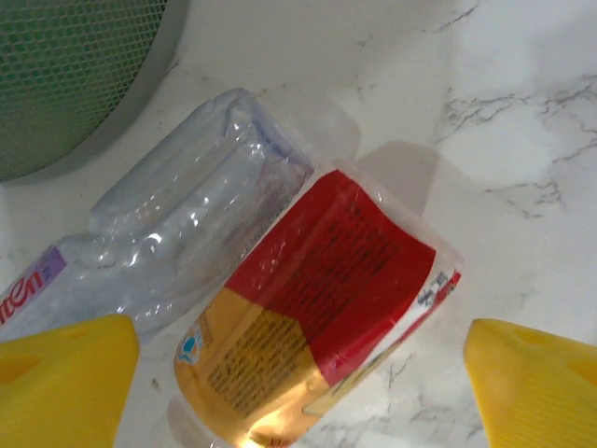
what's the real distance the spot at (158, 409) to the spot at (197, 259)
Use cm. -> 9.7 centimeters
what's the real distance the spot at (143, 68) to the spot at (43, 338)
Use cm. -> 12.5 centimeters
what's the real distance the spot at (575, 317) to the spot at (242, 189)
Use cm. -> 14.1 centimeters
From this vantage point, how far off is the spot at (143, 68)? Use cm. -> 16.0 centimeters
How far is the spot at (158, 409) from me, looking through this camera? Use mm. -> 183 millimeters
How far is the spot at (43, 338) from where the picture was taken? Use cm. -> 7.8 centimeters
